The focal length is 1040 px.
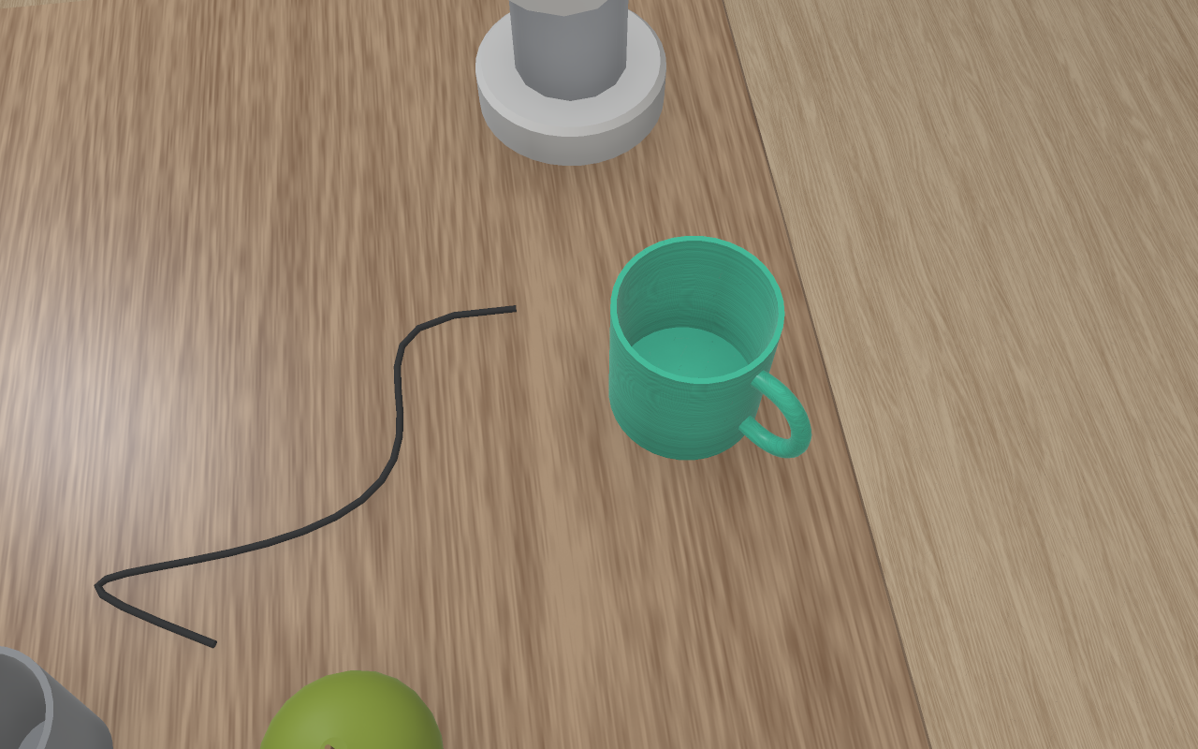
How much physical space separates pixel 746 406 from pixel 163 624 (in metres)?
0.310

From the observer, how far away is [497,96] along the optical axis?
0.639 m

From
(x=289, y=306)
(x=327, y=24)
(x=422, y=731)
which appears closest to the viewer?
(x=422, y=731)

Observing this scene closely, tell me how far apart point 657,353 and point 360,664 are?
0.229 metres

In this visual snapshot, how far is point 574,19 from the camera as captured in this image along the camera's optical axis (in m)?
0.582

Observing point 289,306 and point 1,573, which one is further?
point 289,306

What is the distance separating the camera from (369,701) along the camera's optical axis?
437mm

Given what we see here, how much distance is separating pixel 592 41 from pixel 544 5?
51 millimetres

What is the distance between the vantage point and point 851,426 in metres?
1.452

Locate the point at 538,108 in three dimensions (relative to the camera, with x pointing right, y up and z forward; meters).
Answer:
(-0.037, 0.162, 0.635)

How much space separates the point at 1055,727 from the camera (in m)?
1.261

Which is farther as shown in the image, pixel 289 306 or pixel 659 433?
pixel 289 306

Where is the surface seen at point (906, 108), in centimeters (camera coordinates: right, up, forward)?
(50.9, 44.1, 172.8)

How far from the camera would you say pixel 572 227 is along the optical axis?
636 mm

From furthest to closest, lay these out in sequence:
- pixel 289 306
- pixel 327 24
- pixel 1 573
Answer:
pixel 327 24 → pixel 289 306 → pixel 1 573

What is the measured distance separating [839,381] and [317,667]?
109.5 cm

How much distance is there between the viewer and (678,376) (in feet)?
1.596

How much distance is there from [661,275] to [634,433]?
0.085m

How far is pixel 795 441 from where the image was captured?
1.667ft

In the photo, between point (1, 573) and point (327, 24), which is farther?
point (327, 24)

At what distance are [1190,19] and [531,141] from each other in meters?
1.671

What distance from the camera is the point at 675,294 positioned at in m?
0.566

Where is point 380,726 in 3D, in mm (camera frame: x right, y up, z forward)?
(-90, -145, 431)
